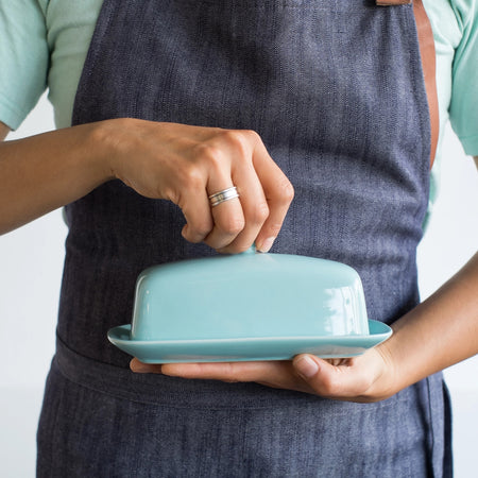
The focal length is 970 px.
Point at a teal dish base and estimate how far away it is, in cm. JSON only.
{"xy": [246, 346], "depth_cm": 69.8}
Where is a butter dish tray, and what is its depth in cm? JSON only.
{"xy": [249, 310], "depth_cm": 70.6}
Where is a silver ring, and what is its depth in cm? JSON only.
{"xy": [223, 195], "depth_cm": 67.9}
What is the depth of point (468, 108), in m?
0.884
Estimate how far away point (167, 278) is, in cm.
71.8
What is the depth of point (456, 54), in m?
0.874
